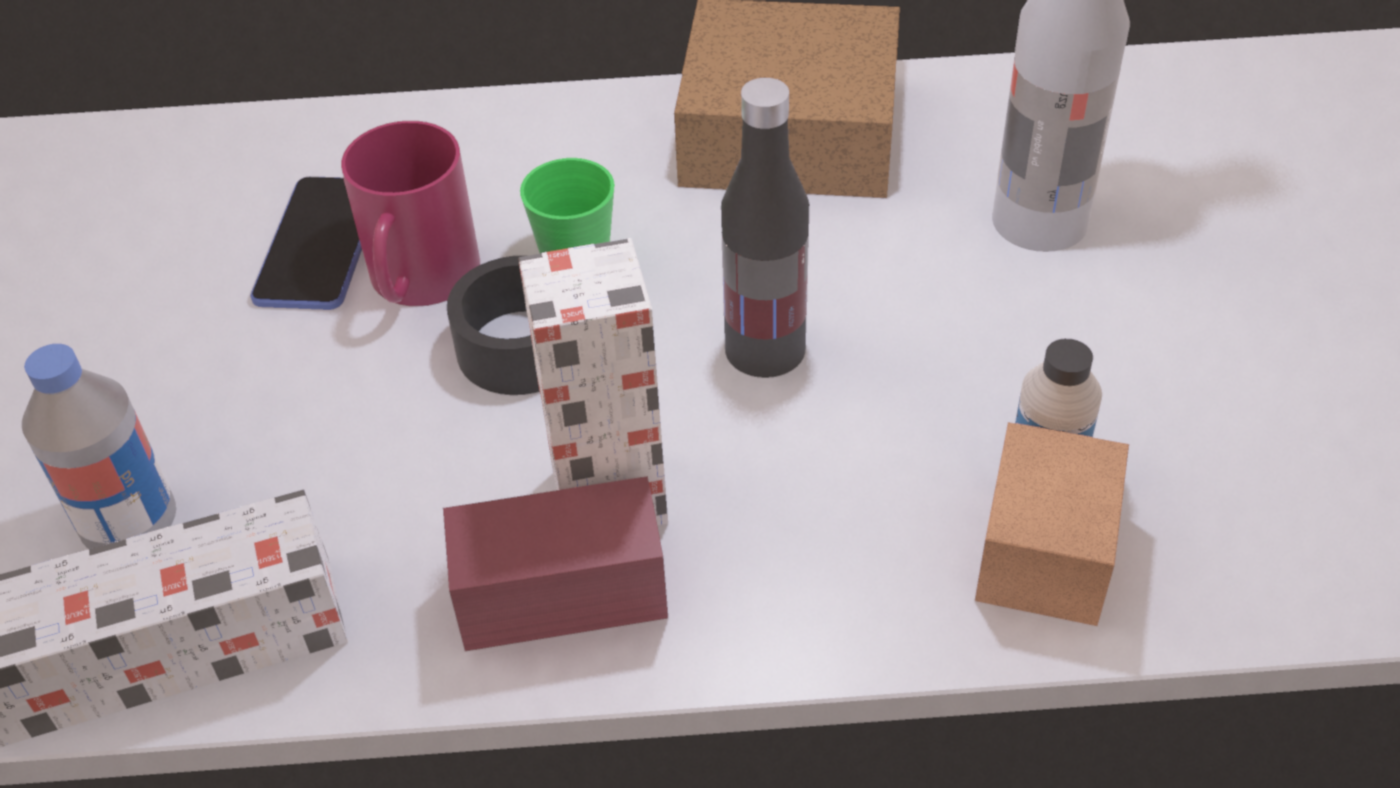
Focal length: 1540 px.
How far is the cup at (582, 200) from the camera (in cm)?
117.7
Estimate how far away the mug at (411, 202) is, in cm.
115.3
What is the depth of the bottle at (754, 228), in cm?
102.7
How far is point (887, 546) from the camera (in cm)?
100.9
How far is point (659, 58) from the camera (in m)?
2.712
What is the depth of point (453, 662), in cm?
95.9
